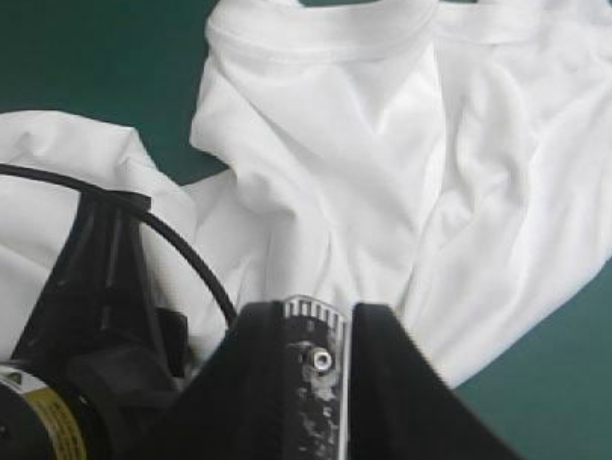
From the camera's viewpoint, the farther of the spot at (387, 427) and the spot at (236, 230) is the spot at (236, 230).
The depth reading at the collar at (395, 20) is 36.3cm.
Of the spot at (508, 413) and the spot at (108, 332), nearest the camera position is the spot at (108, 332).
